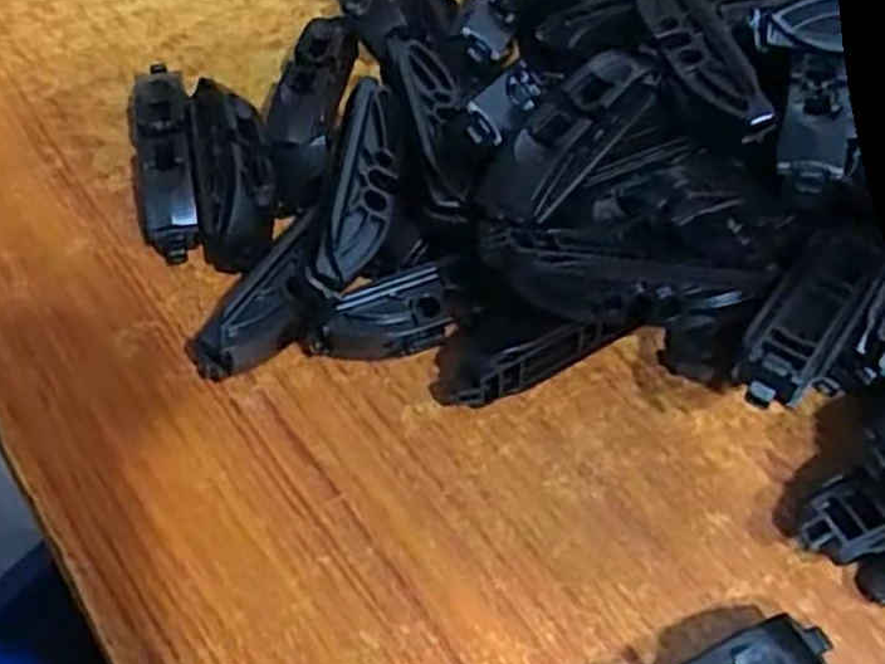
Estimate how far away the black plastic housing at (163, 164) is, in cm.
29.8
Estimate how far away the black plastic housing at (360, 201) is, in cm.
25.9
